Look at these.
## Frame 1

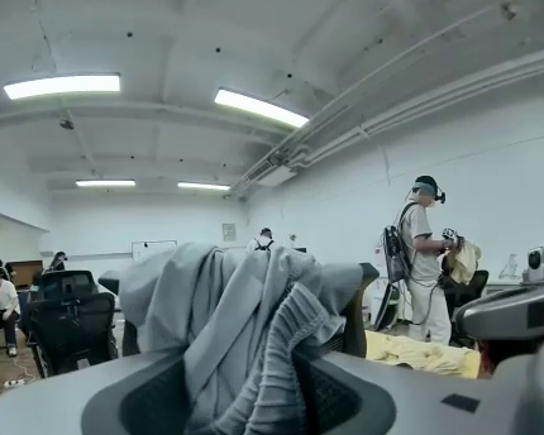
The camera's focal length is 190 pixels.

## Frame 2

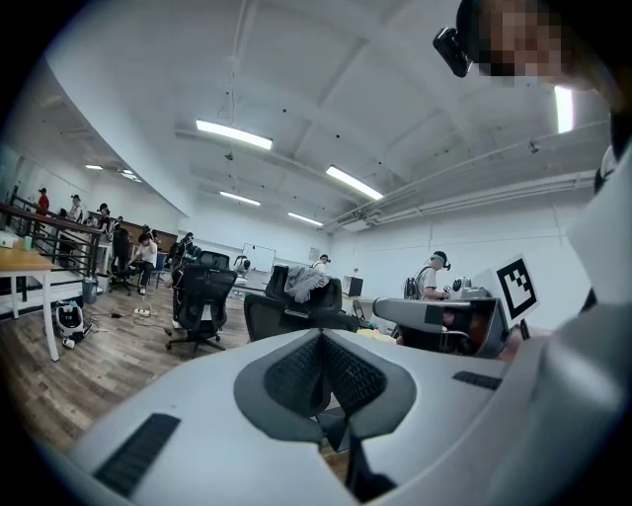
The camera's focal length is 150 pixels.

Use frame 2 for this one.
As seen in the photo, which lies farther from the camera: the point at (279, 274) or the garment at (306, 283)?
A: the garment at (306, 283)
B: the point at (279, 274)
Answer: B: the point at (279, 274)
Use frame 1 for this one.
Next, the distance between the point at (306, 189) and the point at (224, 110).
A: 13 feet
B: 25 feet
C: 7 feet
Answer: C: 7 feet
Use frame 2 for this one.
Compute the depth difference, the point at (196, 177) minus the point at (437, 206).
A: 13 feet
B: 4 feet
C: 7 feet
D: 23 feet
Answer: B: 4 feet
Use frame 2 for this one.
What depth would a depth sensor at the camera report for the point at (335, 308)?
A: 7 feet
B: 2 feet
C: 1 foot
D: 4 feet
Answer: B: 2 feet
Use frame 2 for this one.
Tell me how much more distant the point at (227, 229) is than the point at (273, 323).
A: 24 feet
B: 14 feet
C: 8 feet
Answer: B: 14 feet
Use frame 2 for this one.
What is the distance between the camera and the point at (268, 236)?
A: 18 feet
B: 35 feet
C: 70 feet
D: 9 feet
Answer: A: 18 feet
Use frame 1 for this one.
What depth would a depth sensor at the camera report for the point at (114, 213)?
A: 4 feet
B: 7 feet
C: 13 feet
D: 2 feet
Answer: C: 13 feet
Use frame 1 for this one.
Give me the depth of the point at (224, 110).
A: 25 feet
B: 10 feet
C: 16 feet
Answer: B: 10 feet
